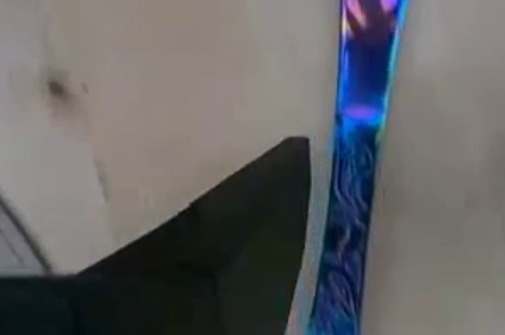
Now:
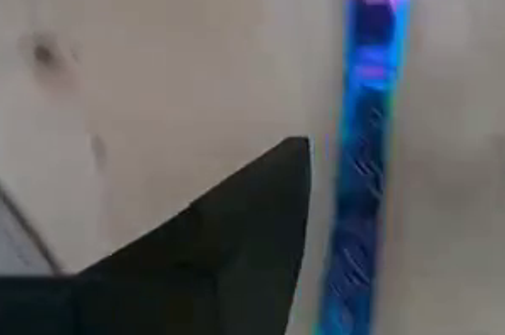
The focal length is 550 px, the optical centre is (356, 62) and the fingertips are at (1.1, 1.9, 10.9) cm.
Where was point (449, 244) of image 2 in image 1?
[437, 256]
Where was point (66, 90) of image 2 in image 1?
[77, 122]
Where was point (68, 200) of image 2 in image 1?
[68, 214]
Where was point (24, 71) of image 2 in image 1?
[38, 103]
